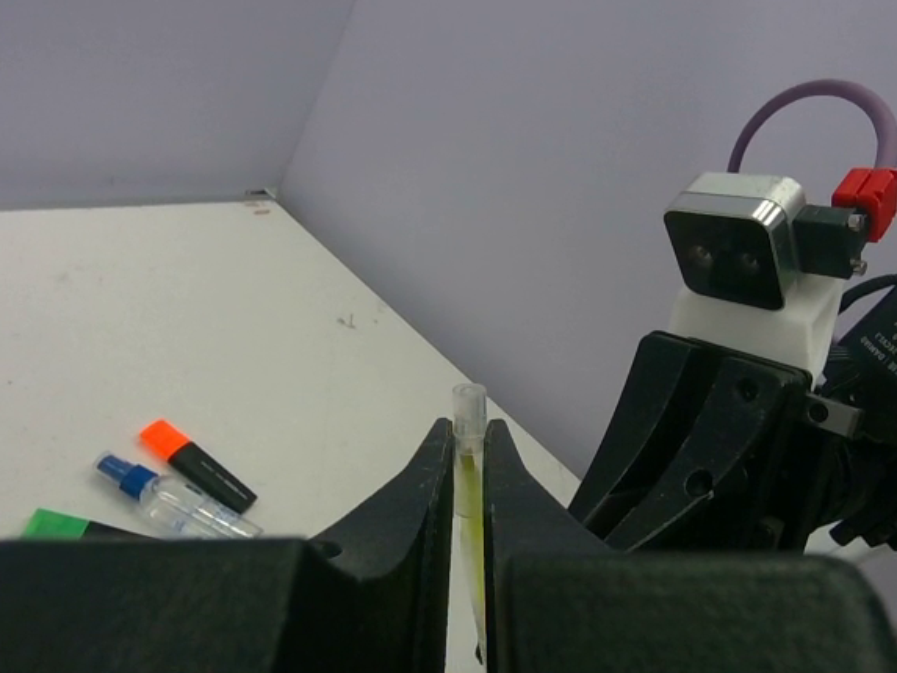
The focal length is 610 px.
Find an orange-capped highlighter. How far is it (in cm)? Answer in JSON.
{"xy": [168, 443], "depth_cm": 49.4}
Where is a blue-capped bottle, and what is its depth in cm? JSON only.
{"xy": [174, 506], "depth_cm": 44.7}
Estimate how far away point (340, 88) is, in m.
0.874
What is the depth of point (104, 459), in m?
0.448
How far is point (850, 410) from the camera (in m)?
0.186
